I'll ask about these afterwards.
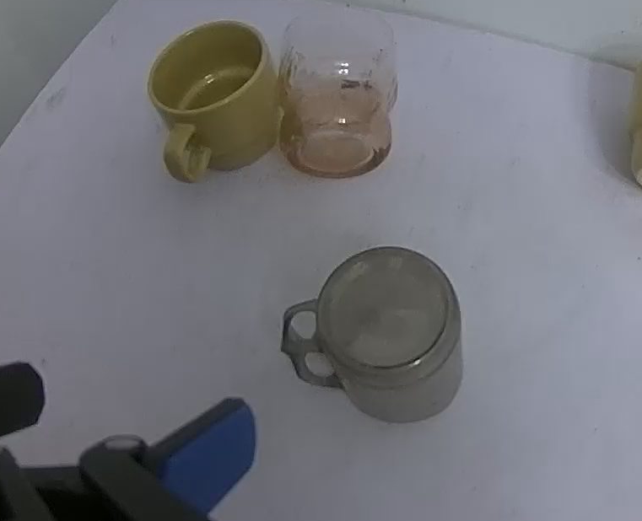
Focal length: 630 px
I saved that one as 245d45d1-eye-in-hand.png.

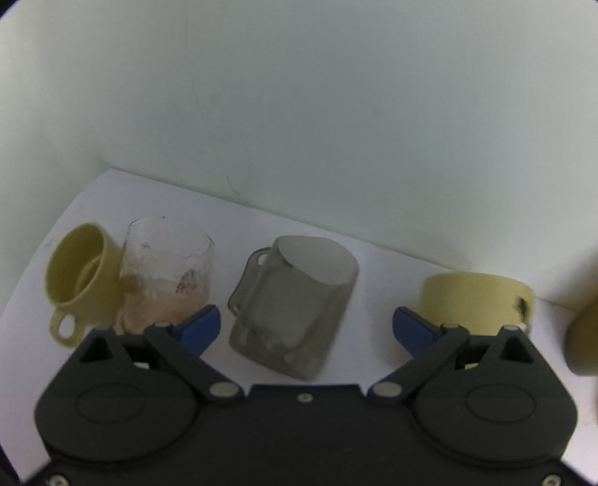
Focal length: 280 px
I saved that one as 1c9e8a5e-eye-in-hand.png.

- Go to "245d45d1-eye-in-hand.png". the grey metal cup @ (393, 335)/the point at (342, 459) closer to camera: The grey metal cup @ (393, 335).
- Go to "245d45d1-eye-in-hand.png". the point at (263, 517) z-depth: 33.0 centimetres.
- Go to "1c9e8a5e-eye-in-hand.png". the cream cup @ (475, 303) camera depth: 15.2 centimetres.
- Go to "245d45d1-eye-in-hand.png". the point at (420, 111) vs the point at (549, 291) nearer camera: The point at (549, 291).
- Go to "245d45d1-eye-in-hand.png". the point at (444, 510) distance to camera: 30.9 centimetres.
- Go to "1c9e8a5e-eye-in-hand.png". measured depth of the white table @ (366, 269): 25.8 centimetres.
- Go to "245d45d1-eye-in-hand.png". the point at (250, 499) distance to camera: 33.7 centimetres.
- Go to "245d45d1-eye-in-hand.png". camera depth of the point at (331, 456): 33.7 centimetres.
